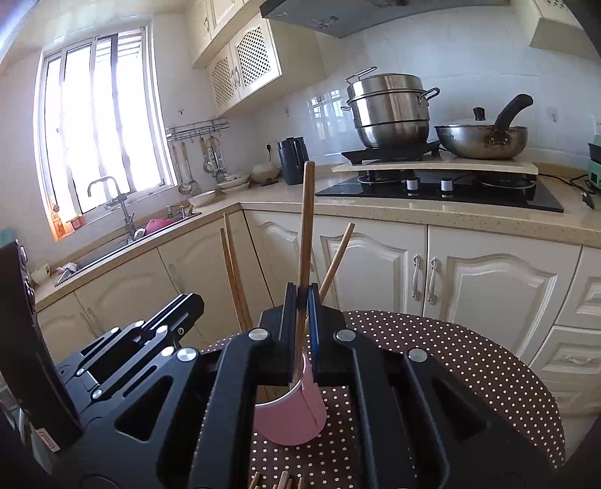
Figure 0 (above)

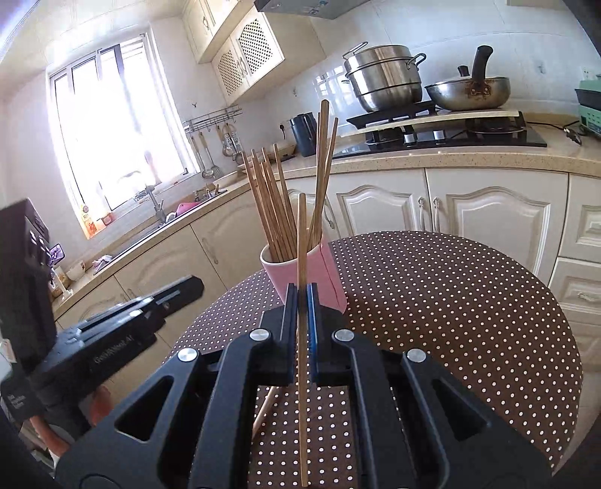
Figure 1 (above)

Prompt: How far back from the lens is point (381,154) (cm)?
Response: 65.2

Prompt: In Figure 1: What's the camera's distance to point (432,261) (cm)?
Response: 30.6

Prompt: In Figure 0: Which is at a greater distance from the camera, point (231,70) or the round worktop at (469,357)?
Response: point (231,70)

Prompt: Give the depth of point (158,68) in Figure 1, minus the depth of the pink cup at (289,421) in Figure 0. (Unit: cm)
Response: 100.0

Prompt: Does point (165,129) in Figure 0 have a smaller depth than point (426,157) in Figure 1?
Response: No.

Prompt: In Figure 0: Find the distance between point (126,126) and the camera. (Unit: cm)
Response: 108.2

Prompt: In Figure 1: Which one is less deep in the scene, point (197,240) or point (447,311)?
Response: point (447,311)

